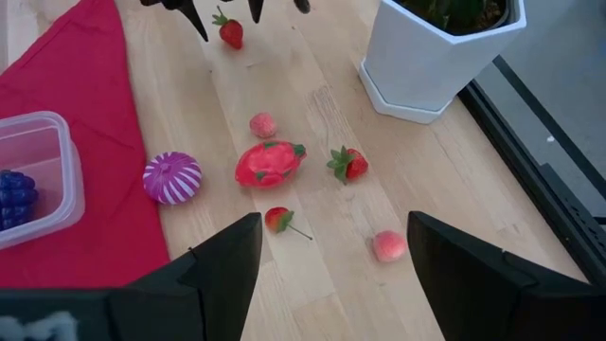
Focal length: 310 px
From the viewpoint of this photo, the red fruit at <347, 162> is 329 mm away.
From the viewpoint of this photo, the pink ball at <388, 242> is 303 mm away.
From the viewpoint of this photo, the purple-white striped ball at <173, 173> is 295 mm away.
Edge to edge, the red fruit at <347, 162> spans 35 mm.
